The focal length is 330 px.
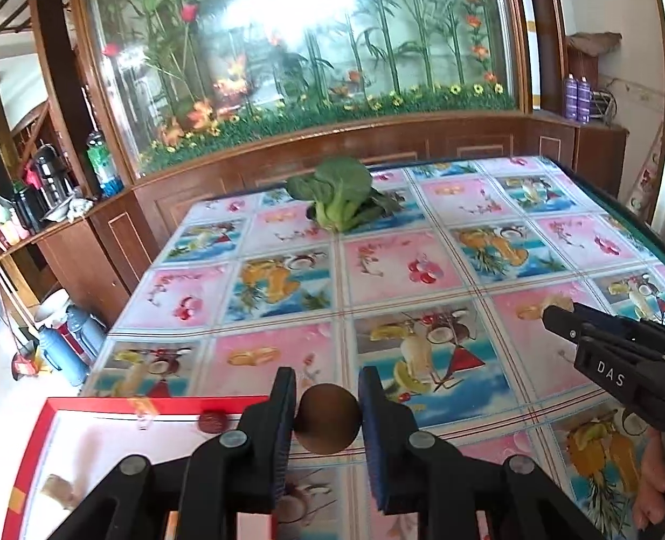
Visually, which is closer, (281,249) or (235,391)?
(235,391)

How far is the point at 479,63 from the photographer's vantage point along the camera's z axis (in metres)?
1.142

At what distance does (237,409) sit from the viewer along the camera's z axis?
23.8cm

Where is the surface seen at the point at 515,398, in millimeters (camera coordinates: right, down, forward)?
(147, 99, 219)

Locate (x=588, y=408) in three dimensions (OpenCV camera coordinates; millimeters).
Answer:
(208, 106, 191)

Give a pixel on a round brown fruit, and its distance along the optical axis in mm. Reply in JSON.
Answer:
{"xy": [330, 420], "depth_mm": 104}

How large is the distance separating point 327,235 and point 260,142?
2.990ft

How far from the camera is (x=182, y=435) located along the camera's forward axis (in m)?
0.232

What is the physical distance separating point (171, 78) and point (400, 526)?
4.883ft

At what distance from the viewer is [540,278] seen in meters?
0.325

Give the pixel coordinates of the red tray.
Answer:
(32, 457)

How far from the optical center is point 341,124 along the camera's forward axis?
3.995ft

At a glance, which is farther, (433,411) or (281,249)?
(281,249)

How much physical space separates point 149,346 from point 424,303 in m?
0.309

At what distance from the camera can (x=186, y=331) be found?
35.1 cm

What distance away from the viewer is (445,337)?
28.6 cm

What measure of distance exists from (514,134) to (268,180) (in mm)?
1099

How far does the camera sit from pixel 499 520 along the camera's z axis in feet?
0.175

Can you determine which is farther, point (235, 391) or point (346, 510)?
point (235, 391)
